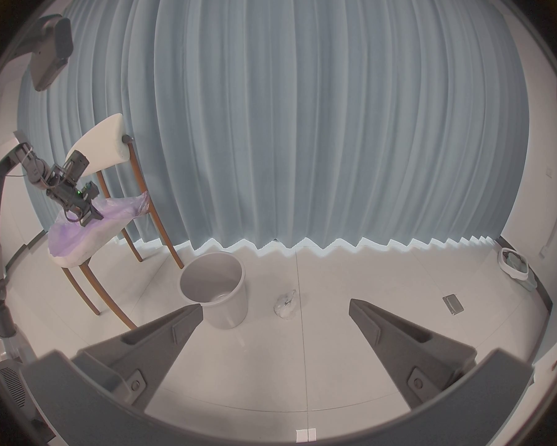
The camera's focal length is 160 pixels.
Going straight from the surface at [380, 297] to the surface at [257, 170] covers 762mm.
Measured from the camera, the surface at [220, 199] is 760mm away.
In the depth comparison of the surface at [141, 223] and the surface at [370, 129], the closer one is the surface at [370, 129].
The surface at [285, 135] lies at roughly 608mm from the camera.
